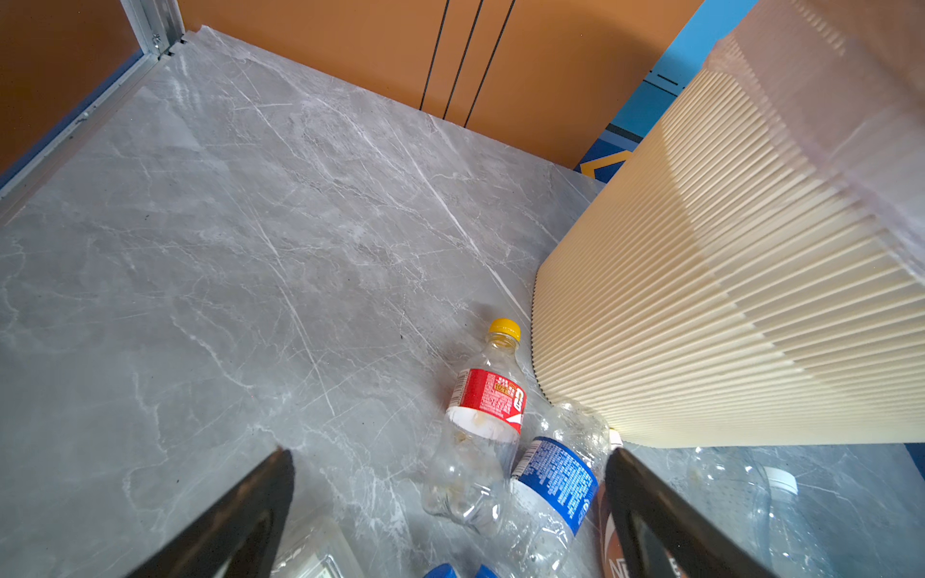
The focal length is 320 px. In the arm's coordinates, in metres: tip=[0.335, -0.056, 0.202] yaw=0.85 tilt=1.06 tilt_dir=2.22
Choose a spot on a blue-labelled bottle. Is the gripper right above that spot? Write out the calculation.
Blue-labelled bottle: at (556, 475)
Spot straight below the gripper: (365, 490)
Error right in the picture: about 0.136 m
Error up in the picture: about 0.008 m
Picture right, in the arm's axes = (cos(yaw), sin(yaw)) = (cos(0.85), sin(0.85)) = (0.660, 0.751)
Picture up, in the arm's axes = (-sin(yaw), cos(yaw)) = (-0.751, 0.660)
Move = error right * picture right + error up * picture up = 0.136 * (0.660, 0.751) + 0.008 * (-0.751, 0.660) = (0.084, 0.107) m
New position = tip + move = (0.335, -0.056) + (0.084, 0.107) = (0.419, 0.051) m
Distance to move = sqrt(0.084^2 + 0.107^2) = 0.136 m
Lined up (within 0.02 m)? 0.136 >= 0.02, so no
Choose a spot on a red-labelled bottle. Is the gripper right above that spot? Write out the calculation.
Red-labelled bottle: at (482, 400)
Spot straight below the gripper: (365, 490)
Error right in the picture: about 0.075 m
Error up in the picture: about 0.054 m
Picture right, in the arm's axes = (cos(yaw), sin(yaw)) = (cos(0.85), sin(0.85)) = (0.660, 0.751)
Picture up, in the arm's axes = (-sin(yaw), cos(yaw)) = (-0.751, 0.660)
Move = error right * picture right + error up * picture up = 0.075 * (0.660, 0.751) + 0.054 * (-0.751, 0.660) = (0.009, 0.092) m
New position = tip + move = (0.335, -0.056) + (0.009, 0.092) = (0.344, 0.036) m
Distance to move = sqrt(0.009^2 + 0.092^2) = 0.092 m
Lined up (within 0.02 m)? 0.092 >= 0.02, so no
